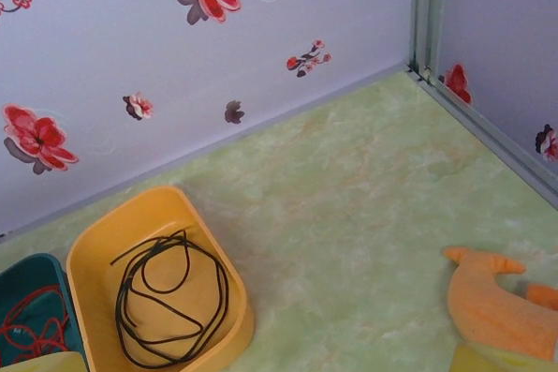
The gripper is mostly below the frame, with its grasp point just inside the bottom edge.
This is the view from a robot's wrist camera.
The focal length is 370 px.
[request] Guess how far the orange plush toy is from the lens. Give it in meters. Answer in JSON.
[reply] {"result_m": 0.275}
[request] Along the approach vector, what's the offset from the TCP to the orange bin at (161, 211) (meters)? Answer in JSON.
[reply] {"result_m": 0.376}
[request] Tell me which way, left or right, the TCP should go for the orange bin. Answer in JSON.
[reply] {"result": "left"}
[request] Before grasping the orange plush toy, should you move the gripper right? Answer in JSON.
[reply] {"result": true}
